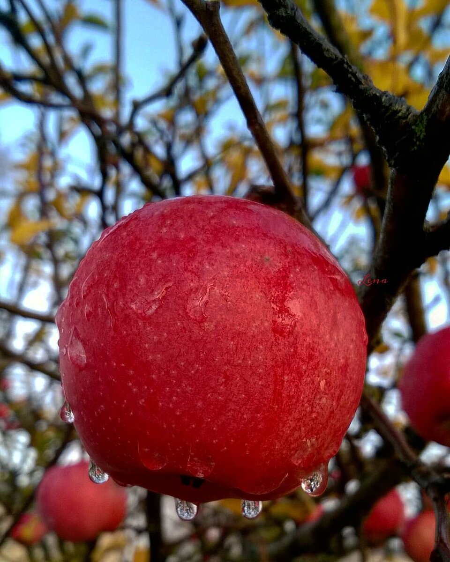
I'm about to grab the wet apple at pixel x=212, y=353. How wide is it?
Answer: Approx. 7.2 cm
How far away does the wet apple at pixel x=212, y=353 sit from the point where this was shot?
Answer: Approx. 16.8 cm
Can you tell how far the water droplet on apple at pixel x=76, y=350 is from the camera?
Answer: Approx. 17.7 cm
